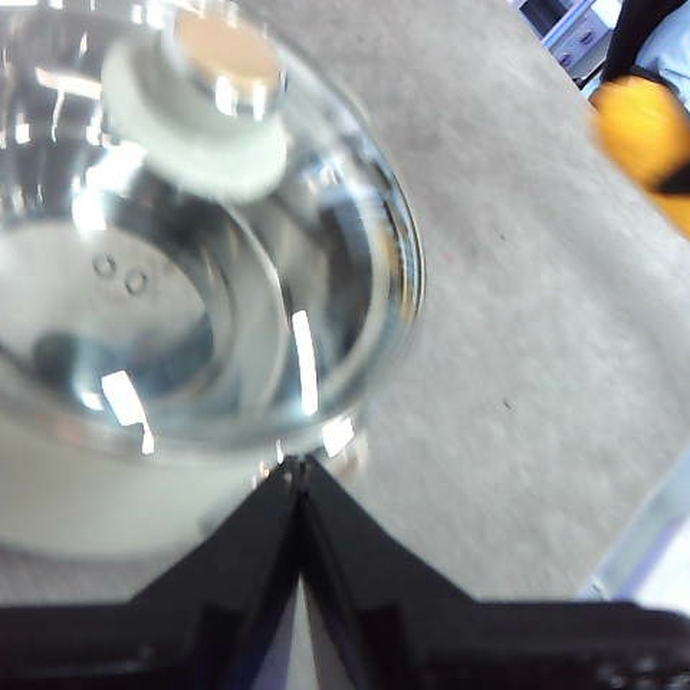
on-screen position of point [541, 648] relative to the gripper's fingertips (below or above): below
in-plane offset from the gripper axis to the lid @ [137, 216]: left by 9.2 centimeters; up by 1.1 centimeters
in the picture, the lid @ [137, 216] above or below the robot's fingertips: above
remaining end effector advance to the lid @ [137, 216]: 25.9 centimeters
